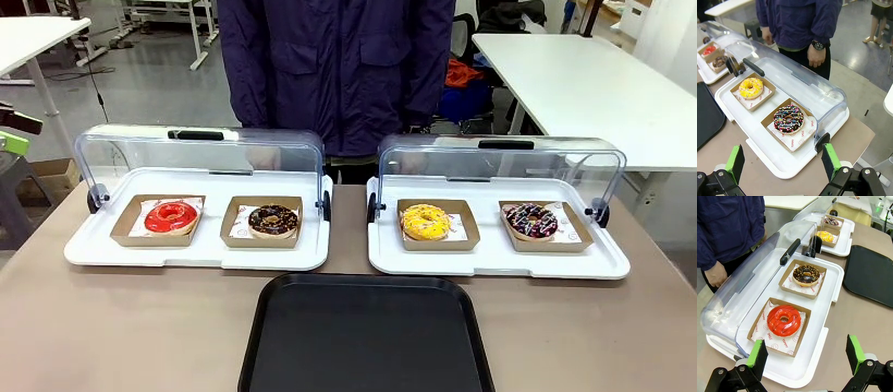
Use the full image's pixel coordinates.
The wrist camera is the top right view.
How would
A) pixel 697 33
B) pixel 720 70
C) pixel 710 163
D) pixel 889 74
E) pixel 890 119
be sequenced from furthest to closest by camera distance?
pixel 697 33 > pixel 889 74 > pixel 890 119 > pixel 720 70 > pixel 710 163

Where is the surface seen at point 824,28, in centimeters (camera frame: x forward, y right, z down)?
(56.7, 12.3, -29.0)

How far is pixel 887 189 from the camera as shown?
3.036ft

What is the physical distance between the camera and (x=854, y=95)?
5.112ft

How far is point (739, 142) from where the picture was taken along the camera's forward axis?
446mm

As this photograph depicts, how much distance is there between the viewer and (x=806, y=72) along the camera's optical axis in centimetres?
38.1

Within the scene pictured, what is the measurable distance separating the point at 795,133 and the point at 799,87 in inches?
6.52

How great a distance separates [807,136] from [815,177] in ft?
0.407

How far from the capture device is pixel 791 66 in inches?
15.65

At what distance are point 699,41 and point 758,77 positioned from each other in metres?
2.783

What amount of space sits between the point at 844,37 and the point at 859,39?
0.858 ft

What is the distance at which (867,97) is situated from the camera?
1.527 m

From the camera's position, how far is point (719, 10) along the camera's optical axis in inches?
57.02

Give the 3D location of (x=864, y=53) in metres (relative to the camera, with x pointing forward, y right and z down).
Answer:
(1.971, 1.044, -0.669)

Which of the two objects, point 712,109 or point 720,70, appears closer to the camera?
point 712,109

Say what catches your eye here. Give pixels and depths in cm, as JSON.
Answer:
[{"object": "sprinkled donut", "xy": [788, 118], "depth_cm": 43.7}]

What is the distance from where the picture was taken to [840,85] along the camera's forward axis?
1666mm

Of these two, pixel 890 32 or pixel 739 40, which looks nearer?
pixel 739 40
